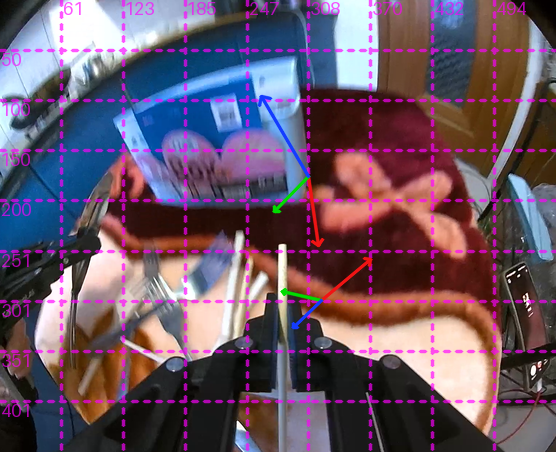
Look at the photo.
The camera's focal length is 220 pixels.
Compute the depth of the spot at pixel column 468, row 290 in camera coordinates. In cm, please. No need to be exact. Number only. 13
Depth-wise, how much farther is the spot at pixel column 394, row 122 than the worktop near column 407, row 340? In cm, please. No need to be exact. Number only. 15
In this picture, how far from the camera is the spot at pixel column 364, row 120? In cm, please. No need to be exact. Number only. 28
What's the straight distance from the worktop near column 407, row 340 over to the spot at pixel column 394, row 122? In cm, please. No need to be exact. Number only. 29
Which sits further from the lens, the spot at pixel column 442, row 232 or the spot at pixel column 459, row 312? spot at pixel column 442, row 232
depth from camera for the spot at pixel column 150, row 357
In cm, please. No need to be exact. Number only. 14
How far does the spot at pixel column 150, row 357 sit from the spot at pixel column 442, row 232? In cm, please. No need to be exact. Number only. 28
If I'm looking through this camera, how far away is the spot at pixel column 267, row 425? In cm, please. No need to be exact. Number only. 10
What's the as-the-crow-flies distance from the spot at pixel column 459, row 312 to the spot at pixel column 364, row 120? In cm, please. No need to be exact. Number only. 27
